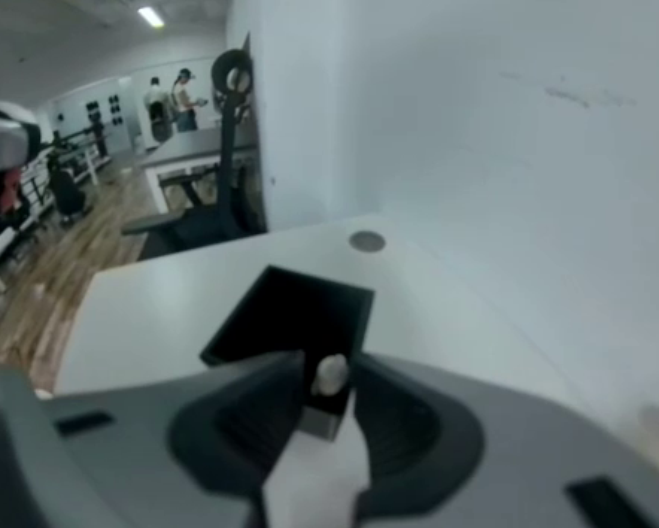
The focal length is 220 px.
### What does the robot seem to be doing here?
It seems to be moving a small pale object held in its gripper into or out of a black container.

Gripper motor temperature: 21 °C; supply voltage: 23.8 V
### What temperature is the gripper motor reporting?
The gripper motor is reporting 21 °C.

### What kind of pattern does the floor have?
Wood-grain planks

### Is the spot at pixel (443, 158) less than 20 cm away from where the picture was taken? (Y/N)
N.

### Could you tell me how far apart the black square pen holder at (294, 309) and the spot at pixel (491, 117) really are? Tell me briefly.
approx 32 cm

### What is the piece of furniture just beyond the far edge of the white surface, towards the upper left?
A dark office chair

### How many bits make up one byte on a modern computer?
Eight bits

